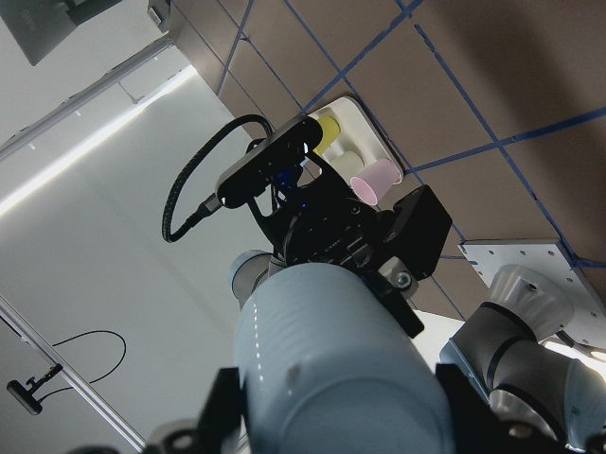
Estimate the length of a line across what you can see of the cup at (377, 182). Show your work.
True span ≈ 6.7 cm
Edges: (364, 168), (386, 191)
Apparent span = √((386 - 364)² + (191 - 168)²) = 32 px
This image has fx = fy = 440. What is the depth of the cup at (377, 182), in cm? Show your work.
Distance = focal length · true span / apparent span = 440 · 6.7 / 32 = 92.1 cm
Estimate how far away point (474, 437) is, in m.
0.116
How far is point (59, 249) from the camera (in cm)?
212.8
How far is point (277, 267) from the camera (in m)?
0.327
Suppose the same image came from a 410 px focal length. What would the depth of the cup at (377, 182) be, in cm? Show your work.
Distance = focal length · true span / apparent span = 410 · 6.7 / 32 = 85.8 cm
